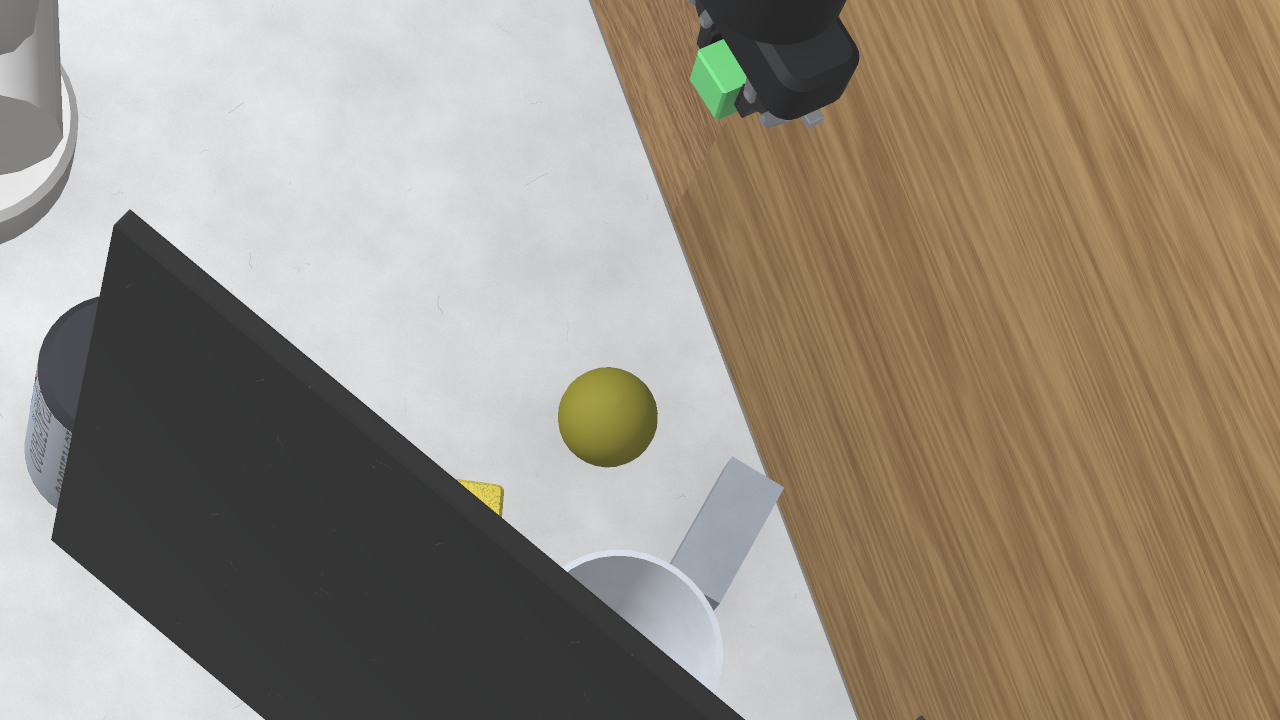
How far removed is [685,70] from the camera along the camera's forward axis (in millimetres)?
2665

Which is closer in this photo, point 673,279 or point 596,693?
point 596,693

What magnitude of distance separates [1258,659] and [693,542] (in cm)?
48.9

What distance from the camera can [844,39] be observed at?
4.749 ft

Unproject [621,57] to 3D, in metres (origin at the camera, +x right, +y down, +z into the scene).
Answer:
(-0.016, -0.258, 2.655)

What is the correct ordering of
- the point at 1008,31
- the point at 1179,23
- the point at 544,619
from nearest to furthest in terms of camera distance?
1. the point at 544,619
2. the point at 1179,23
3. the point at 1008,31

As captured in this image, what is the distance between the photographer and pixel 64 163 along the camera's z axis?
149.9 cm

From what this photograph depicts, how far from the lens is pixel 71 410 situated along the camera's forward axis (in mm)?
1371

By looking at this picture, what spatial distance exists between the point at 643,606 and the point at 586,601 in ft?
1.448

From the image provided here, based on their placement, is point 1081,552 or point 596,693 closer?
point 596,693

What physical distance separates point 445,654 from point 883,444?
1216 millimetres

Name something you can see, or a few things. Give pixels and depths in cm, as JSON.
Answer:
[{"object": "block", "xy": [726, 529], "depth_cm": 152.6}]

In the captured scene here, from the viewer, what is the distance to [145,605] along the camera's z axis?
1.287 m

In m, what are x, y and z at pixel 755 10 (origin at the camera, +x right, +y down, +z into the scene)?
(0.052, -0.158, 1.413)

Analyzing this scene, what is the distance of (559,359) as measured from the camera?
5.109 feet

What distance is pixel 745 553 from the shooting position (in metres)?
1.523

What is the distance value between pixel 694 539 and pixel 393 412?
160 mm

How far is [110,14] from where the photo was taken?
5.152ft
